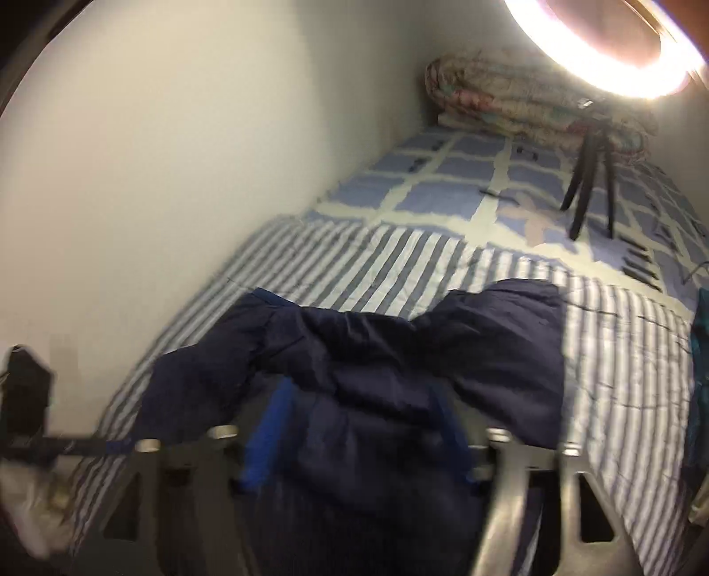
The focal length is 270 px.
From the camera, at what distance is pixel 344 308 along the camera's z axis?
267mm

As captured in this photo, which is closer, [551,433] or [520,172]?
[551,433]

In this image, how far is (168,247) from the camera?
317 mm

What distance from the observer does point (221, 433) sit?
7.2 cm

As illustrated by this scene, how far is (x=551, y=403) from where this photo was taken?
5.27 inches

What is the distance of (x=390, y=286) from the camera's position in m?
0.276

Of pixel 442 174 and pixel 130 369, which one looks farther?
pixel 442 174

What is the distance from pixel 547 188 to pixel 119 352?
761mm

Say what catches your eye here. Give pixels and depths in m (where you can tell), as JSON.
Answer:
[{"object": "jacket", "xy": [399, 355]}, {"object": "rolled floral quilt", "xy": [510, 98], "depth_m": 0.532}, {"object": "tripod", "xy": [590, 191]}, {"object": "white wall", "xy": [177, 155], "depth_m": 0.275}]

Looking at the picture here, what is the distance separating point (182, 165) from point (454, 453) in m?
0.416

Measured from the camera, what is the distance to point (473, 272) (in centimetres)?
27.0

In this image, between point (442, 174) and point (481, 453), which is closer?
point (481, 453)

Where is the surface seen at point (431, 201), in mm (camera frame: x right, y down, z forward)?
(119, -161, 398)

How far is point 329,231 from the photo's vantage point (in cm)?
36.9

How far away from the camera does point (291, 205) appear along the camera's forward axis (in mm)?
481

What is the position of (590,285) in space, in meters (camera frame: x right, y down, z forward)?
(0.265, -0.022, 0.226)

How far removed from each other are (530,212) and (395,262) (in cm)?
24.3

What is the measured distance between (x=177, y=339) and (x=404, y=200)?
0.391m
